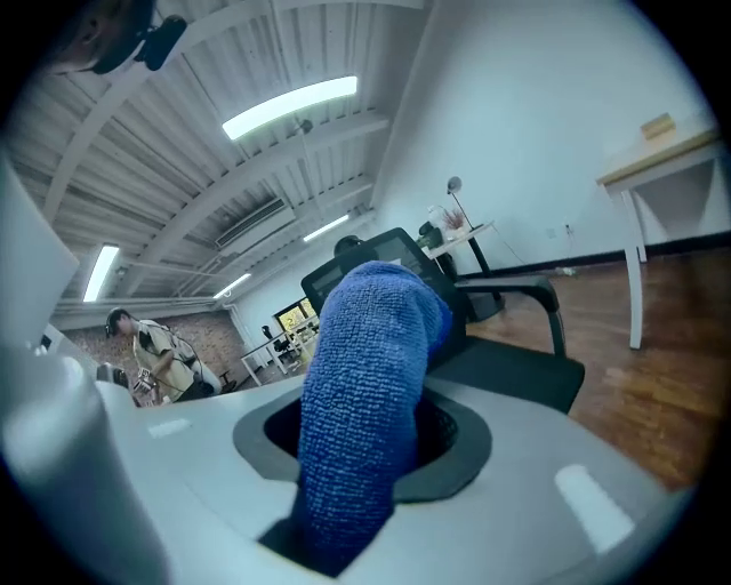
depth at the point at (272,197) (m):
2.75
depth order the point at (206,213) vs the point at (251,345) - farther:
point at (251,345)
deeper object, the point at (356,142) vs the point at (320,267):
point at (356,142)
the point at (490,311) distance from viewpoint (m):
1.39
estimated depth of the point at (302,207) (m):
3.47
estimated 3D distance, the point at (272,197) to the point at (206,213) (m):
1.29
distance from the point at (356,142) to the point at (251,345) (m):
6.05
